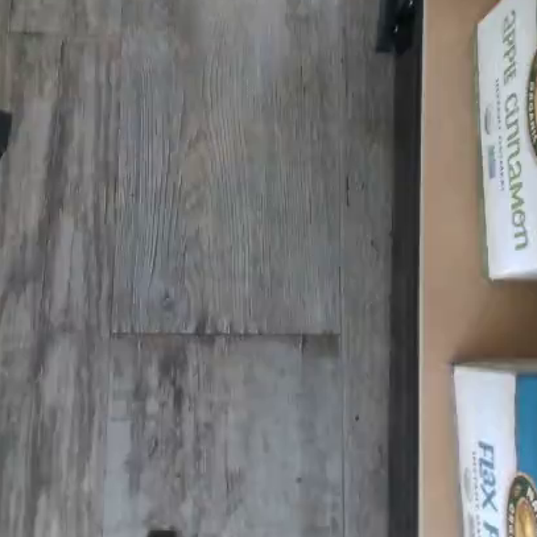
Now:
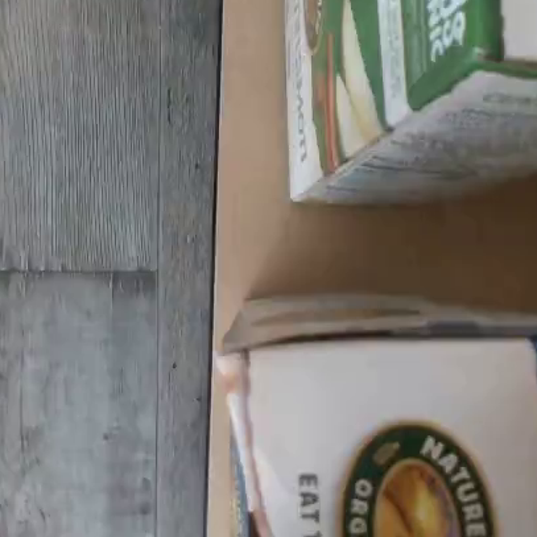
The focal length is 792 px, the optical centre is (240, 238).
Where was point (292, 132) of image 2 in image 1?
[496, 221]
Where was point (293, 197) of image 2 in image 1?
[494, 275]
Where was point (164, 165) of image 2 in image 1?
[344, 242]
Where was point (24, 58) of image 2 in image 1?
[224, 152]
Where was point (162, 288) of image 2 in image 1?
[345, 349]
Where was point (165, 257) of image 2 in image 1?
[347, 322]
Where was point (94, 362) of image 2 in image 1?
[287, 414]
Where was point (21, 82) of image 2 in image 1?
[222, 172]
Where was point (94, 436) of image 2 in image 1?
[288, 479]
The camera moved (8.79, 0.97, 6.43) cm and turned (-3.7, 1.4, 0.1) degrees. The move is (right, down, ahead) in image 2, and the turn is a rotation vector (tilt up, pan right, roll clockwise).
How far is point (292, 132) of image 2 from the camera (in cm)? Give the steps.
In image 1: (496, 221)
Lens distortion: small
Corrected for the turn = (496, 221) rotated by (3.7, -1.4, -0.1) degrees = (476, 170)
Shift in x = 476 - 292 = 184 px
Pixels from centre = 476 - 240 = 236 px
Depth = (focal length * move right - pixels from centre * move ahead) / shift = (792 * 8.79 - 236 * 6.43) / 184 = (6961.68 - 1517.48) / 184 = 5444.2 / 184 = 29.6 cm
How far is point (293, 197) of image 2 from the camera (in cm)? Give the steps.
In image 1: (494, 275)
Lens distortion: small
Corrected for the turn = (494, 275) rotated by (3.7, -1.4, -0.1) degrees = (473, 223)
Shift in x = 473 - 293 = 180 px
Pixels from centre = 473 - 240 = 233 px
Depth = (focal length * move right - pixels from centre * move ahead) / shift = (792 * 8.79 - 233 * 6.43) / 180 = (6961.68 - 1498.19) / 180 = 5463.49 / 180 = 30.4 cm
